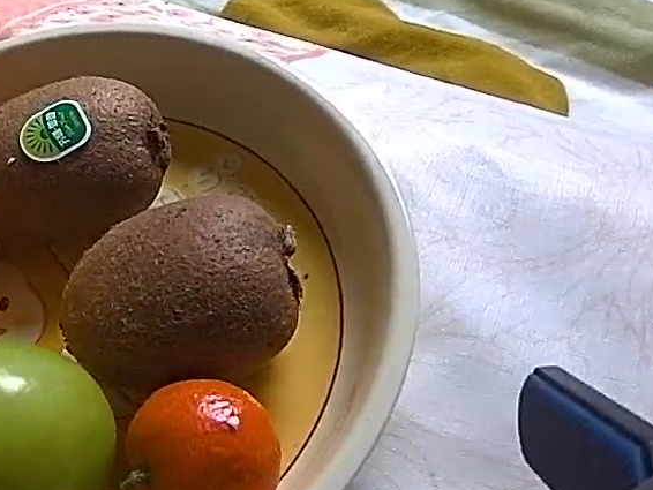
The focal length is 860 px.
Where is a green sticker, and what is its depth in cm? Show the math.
Location: (58, 130)
Edges: (23, 152), (85, 113)
Size in pixels = sqrt((85 - 23)^2 + (152 - 113)^2) = 73 px
Actual size ≈ 2.1 cm
Distance = focal length * actual size / size in pixels = 860 * 2.1 / 73 = 24.7 cm
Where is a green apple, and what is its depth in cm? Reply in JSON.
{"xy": [24, 462], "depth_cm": 18.0}
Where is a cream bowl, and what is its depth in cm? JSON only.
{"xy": [382, 257], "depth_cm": 22.2}
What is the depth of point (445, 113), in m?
0.299
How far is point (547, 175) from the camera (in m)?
0.270
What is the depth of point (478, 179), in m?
0.271
